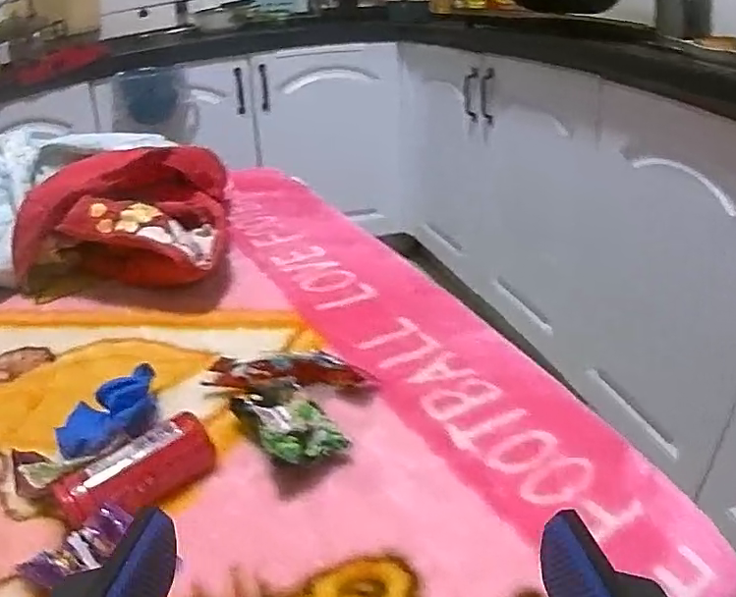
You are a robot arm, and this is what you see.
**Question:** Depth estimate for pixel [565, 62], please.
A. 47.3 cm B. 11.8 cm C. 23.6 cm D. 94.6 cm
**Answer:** D.

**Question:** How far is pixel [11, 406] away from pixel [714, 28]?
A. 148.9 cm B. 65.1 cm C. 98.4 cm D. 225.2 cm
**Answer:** A.

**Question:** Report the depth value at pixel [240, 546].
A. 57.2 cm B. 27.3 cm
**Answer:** B.

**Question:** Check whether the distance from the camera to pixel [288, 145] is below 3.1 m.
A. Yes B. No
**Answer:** A.

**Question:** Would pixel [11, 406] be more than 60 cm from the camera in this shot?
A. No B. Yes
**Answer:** A.

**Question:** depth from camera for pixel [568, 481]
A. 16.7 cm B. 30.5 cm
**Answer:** B.

